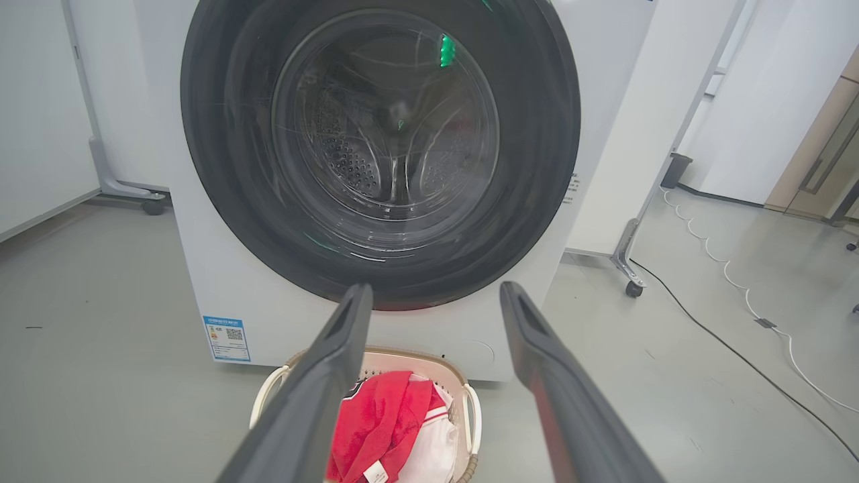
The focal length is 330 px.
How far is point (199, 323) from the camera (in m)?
0.683
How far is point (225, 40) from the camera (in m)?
0.338
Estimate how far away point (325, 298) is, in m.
0.517
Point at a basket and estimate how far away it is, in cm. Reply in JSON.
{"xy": [383, 359], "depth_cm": 51.9}
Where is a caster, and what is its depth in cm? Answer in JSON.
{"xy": [633, 290], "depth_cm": 105.2}
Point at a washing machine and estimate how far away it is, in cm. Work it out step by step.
Position in the image: (329, 190)
Opposite edges: (170, 190), (586, 190)
Apparent span = 586 − 170 = 416 px
Actual span ≈ 56.1 cm
Depth = focal length × actual span / apparent span = 330 × 56.1 / 416 = 44.5 cm
